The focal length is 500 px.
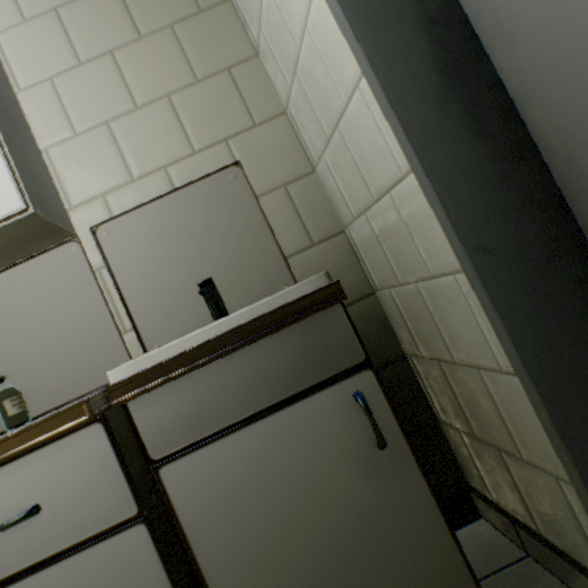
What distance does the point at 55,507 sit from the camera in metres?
1.17

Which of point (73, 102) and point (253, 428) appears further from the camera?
point (73, 102)

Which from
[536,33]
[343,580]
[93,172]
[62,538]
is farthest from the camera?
[93,172]

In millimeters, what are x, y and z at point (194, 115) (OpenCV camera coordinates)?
(-382, -675, 1835)

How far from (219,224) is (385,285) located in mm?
626

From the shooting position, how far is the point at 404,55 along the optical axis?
109cm

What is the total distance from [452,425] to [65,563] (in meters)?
1.23

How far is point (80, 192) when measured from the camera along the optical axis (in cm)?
177

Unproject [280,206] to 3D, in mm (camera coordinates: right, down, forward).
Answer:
(-58, -326, 1855)

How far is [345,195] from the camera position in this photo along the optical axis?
5.56 ft

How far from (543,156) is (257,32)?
1.14 m

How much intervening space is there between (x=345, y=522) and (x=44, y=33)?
6.40 ft

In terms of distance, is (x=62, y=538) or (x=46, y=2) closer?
(x=62, y=538)

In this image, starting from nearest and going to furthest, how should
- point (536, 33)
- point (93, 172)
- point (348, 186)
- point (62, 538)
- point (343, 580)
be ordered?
point (536, 33)
point (62, 538)
point (343, 580)
point (348, 186)
point (93, 172)

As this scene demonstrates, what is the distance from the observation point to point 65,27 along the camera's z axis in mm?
1797

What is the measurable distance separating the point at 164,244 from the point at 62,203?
1.32 ft

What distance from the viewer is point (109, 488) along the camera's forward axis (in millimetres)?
1188

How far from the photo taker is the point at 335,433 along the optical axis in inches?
49.9

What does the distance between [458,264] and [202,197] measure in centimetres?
100

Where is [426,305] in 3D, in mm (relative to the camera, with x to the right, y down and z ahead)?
(363, 29, 1467)

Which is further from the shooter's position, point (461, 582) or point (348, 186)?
point (348, 186)

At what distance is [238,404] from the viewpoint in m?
1.23

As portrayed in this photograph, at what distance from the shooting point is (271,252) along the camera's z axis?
6.00ft
